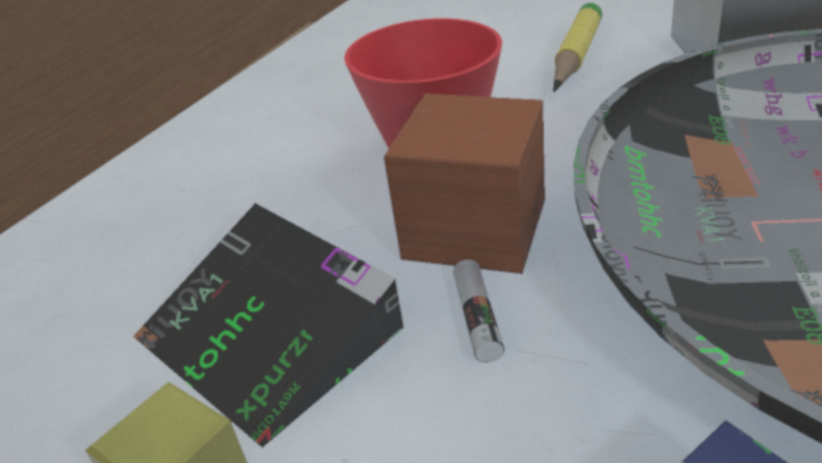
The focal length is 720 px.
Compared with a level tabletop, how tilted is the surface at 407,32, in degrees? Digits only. 77
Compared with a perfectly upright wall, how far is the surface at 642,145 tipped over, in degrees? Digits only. 60
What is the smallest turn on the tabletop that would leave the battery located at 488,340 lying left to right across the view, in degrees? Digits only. 83
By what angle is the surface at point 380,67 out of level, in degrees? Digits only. 75
